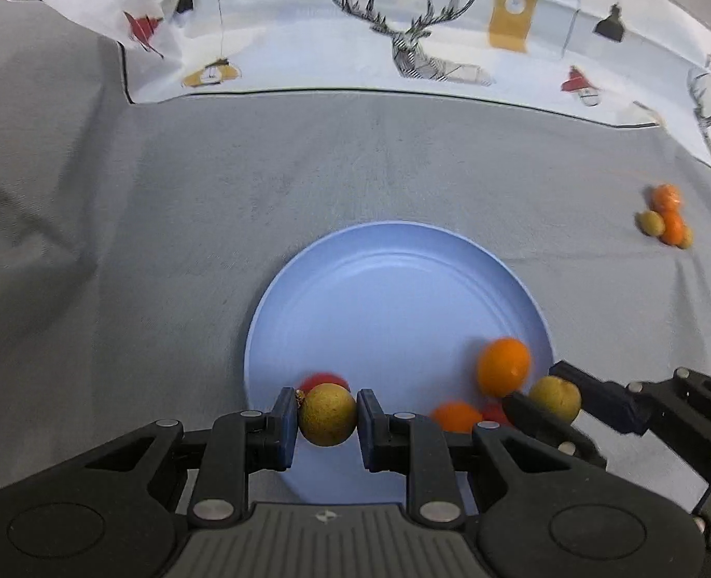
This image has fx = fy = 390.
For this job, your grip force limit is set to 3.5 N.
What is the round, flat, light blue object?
A plate

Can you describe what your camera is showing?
A black gripper holds a small yellow-brown round fruit over a blue plate with red and orange fruits on a grey cloth, while another black gripper at the right holds a similar fruit.

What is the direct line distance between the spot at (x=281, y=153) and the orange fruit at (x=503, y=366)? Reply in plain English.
Roughly 23.8 centimetres.

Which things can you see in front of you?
Plate, small round fruits, cloths, black grippers

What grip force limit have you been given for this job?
3.5 N

